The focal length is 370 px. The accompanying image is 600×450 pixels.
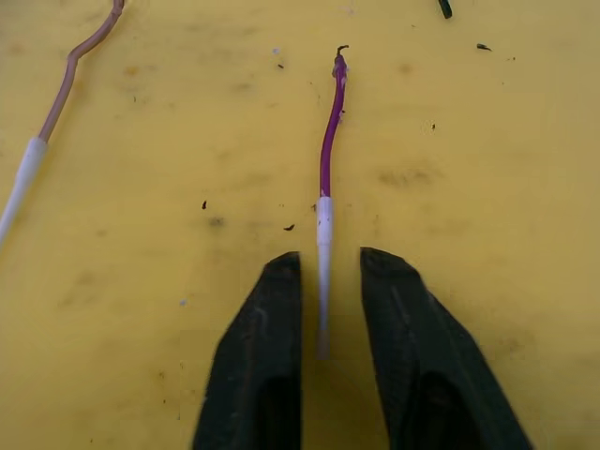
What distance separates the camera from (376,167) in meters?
0.12

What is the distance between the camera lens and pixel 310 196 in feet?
0.37

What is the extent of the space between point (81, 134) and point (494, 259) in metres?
0.14

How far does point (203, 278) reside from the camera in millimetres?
101

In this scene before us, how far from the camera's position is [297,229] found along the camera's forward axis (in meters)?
0.11

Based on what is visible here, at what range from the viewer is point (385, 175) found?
0.384 ft

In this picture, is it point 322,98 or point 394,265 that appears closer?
point 394,265

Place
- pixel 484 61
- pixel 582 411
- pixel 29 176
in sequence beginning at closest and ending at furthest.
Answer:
pixel 582 411, pixel 29 176, pixel 484 61

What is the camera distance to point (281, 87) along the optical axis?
13.4 centimetres

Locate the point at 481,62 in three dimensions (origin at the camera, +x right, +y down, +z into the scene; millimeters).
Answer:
(70, -63, 142)

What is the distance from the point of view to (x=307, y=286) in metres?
0.10

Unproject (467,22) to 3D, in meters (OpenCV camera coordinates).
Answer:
(0.070, -0.084, 0.152)

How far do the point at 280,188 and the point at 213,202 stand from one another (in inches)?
0.82

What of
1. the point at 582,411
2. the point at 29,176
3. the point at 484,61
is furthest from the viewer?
the point at 484,61

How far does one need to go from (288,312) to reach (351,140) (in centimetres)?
6.9

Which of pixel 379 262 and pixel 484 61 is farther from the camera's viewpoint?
pixel 484 61

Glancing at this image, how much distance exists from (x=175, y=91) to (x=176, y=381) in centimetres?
9.8

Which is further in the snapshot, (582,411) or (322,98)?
(322,98)

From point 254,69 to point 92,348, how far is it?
0.349 ft

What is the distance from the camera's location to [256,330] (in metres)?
0.07

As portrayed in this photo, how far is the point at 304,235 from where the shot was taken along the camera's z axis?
0.351ft

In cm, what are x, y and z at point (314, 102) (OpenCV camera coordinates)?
(0.5, -4.3, 13.0)

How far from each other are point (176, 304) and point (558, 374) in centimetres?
9.8
